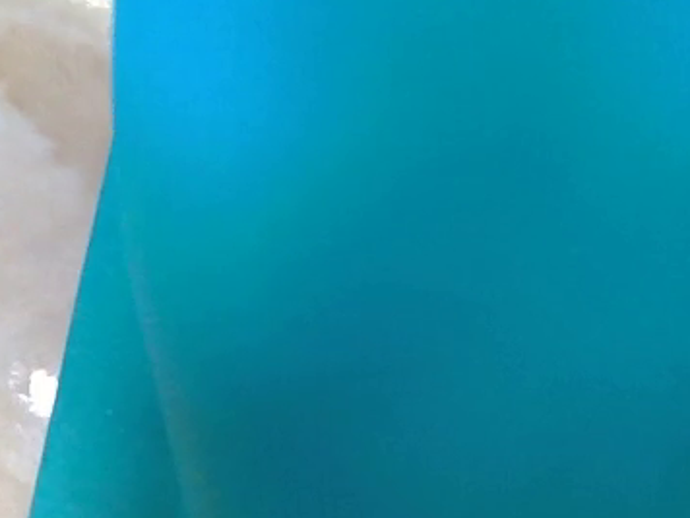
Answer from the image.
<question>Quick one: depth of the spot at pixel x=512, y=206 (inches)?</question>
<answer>3.1</answer>
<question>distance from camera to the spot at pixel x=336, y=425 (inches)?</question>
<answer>3.4</answer>
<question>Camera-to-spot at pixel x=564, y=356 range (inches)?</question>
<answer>3.2</answer>
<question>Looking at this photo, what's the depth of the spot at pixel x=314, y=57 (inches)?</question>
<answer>3.1</answer>
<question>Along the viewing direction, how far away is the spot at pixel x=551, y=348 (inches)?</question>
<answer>3.2</answer>
